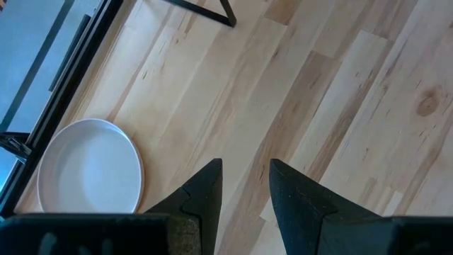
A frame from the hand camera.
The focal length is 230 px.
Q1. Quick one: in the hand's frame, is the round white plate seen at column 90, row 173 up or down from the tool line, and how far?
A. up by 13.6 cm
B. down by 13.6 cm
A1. B

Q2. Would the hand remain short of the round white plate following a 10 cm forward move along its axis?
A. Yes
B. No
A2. A

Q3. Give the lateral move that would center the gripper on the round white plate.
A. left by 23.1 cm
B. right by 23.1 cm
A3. A

